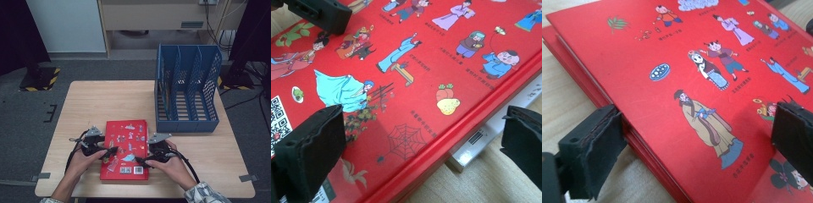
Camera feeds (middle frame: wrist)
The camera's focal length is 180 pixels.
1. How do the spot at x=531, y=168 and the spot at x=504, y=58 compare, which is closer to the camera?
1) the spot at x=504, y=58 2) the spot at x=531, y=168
2)
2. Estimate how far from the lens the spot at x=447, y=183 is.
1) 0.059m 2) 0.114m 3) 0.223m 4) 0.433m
2)
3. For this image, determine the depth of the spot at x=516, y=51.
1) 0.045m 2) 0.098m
2)
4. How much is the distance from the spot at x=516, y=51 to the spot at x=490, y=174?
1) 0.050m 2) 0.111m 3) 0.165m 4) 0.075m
4)
